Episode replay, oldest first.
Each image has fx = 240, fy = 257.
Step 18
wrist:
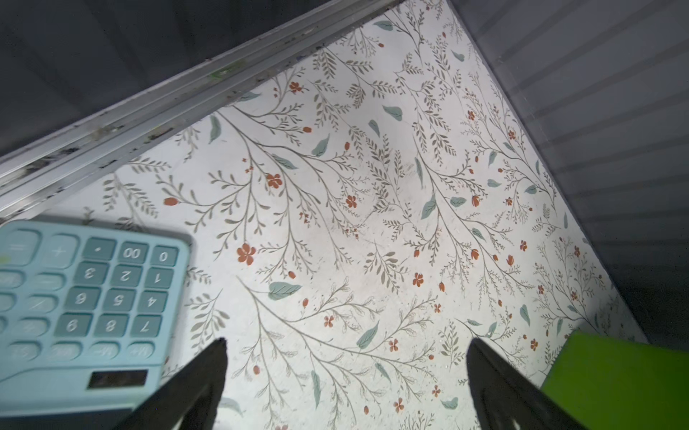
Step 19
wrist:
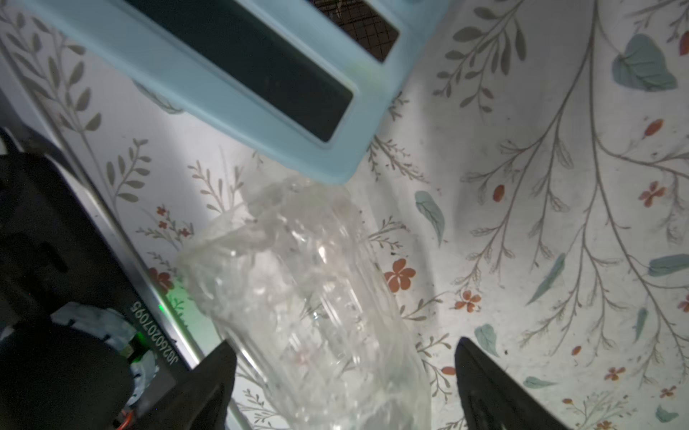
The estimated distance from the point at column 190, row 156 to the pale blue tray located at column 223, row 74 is 5.8 centimeters.
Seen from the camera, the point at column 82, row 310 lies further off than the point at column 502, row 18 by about 2.8 centimeters.
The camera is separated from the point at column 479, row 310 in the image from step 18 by 34.0 centimeters.
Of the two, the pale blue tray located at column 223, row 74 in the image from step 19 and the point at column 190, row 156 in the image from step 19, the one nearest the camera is the pale blue tray located at column 223, row 74 in the image from step 19.
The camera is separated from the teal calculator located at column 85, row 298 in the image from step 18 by 17.6 centimeters.
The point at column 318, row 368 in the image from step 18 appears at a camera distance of 25.1 centimeters.
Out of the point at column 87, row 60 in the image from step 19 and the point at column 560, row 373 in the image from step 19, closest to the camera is the point at column 87, row 60 in the image from step 19.
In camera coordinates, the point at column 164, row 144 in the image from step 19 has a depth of 10.5 centimeters.
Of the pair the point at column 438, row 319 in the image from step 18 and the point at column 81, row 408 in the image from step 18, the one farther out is the point at column 438, row 319 in the image from step 18.
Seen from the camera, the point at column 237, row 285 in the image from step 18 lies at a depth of 23.2 centimeters.
